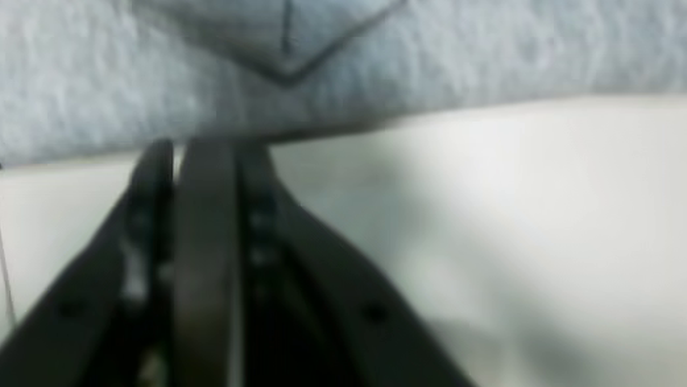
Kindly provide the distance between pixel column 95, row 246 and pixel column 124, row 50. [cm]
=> ~5.7 cm
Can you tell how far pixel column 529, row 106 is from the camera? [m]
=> ~0.141 m
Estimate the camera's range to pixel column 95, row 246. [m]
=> ~0.090 m
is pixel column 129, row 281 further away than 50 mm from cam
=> yes
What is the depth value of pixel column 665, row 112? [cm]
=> ~14.2 cm
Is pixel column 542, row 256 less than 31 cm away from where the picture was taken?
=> yes
